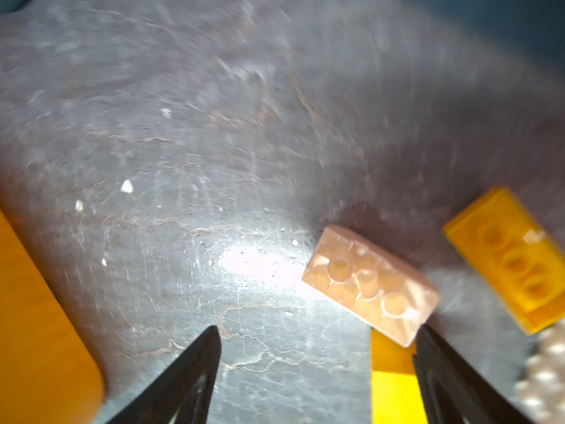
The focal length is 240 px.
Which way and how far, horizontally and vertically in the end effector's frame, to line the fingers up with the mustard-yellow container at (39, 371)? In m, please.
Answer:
Left 0.19 meters / down 0.09 meters
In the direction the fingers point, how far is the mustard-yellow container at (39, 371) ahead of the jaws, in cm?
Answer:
4 centimeters
